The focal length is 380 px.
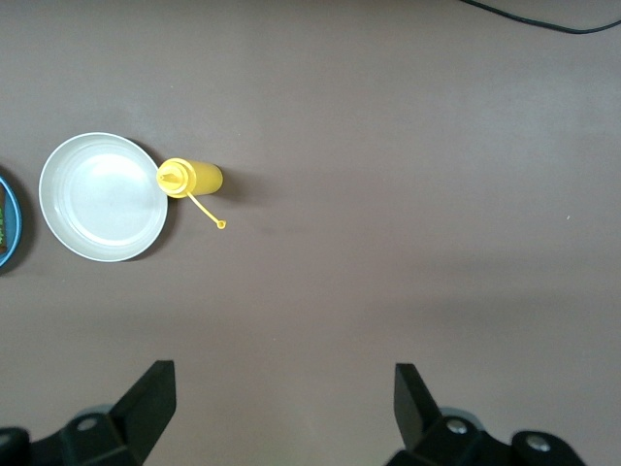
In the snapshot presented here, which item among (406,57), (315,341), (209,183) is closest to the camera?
(209,183)

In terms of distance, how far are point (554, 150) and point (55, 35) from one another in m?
0.779

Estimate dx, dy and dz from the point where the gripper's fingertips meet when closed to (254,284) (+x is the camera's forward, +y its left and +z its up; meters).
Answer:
(0.453, 0.085, -0.022)

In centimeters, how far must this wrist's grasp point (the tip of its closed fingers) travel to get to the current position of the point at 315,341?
48.2

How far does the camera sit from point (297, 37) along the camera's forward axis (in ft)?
1.820

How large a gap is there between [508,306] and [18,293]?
2.682 feet

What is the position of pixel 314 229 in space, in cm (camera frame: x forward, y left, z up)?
(60.0, -0.3, 0.8)

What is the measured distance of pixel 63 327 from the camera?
633 millimetres

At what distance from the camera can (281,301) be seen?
62.0 centimetres

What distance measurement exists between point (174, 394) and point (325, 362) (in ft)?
1.677

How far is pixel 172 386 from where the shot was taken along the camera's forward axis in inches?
5.91

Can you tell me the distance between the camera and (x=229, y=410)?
0.653m

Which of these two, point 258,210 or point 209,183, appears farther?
point 258,210

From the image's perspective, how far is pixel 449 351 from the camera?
2.065ft

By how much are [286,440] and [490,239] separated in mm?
490

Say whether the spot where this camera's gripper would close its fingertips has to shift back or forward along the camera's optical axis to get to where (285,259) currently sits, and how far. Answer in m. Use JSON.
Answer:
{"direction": "forward", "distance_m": 0.445}

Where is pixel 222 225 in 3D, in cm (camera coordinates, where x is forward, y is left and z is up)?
(47.0, 11.3, 1.1)

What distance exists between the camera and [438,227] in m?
0.596

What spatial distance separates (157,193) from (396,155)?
37.4 centimetres

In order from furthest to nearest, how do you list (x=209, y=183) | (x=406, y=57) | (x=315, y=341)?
1. (x=315, y=341)
2. (x=406, y=57)
3. (x=209, y=183)

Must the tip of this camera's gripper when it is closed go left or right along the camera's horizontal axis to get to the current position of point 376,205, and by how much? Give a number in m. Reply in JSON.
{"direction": "right", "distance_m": 0.111}

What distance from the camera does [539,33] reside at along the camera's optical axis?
54.9 centimetres

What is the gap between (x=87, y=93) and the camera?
1.878 feet

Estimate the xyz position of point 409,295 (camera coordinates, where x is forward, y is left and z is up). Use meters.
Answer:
(0.615, -0.159, -0.100)

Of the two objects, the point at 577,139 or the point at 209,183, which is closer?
the point at 209,183

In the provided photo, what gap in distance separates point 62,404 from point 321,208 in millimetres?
571

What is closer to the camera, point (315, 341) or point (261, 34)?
point (261, 34)
